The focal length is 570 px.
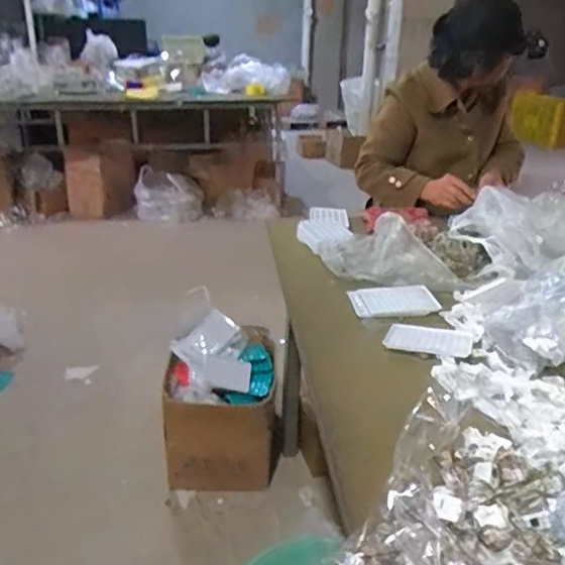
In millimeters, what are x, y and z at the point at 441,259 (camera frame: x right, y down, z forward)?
(307, -44, 1111)

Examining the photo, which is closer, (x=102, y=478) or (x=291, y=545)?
(x=291, y=545)

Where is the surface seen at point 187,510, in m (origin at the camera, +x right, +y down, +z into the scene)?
(-0.253, 0.604, 1.525)

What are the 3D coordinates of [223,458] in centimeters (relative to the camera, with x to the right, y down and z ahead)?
(-15.7, 46.9, 152.9)

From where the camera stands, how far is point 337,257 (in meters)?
1.172

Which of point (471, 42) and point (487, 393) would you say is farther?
point (471, 42)

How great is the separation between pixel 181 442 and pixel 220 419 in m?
0.131

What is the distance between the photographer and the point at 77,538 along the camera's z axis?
1.502m

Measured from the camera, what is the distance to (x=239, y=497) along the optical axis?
5.013 ft

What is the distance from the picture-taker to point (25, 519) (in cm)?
154.1

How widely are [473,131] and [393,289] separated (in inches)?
33.06

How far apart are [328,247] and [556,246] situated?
1.436ft

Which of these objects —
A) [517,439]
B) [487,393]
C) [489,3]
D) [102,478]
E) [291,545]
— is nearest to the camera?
[517,439]

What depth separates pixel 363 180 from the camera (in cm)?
167.8

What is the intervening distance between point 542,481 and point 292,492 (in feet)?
3.637

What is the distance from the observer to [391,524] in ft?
1.603

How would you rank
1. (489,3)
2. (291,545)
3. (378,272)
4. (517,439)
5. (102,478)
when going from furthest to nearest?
(102,478) > (489,3) > (291,545) > (378,272) > (517,439)

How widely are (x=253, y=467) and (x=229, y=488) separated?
0.310 feet

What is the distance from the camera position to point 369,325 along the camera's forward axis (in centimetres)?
98.5

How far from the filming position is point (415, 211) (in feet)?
4.873

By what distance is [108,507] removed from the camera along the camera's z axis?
1.536 meters

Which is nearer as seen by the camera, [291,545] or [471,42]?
[291,545]

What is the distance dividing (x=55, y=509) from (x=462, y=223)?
1285mm
